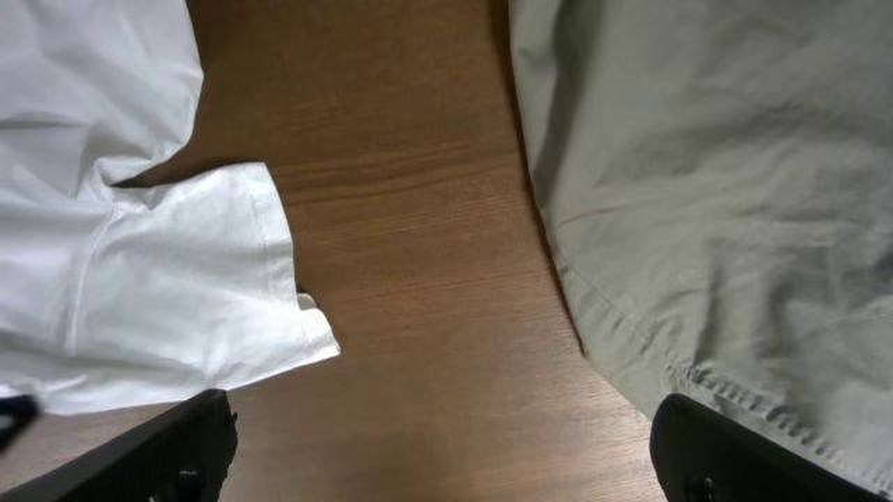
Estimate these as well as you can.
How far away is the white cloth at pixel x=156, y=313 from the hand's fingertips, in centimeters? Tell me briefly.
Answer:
Roughly 32.6 centimetres.
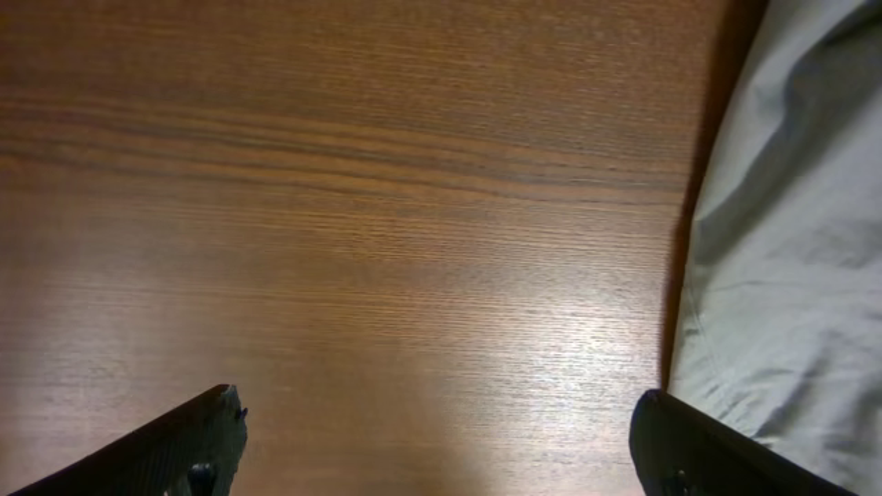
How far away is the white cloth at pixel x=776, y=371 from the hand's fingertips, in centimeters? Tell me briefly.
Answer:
Roughly 31.7 centimetres.
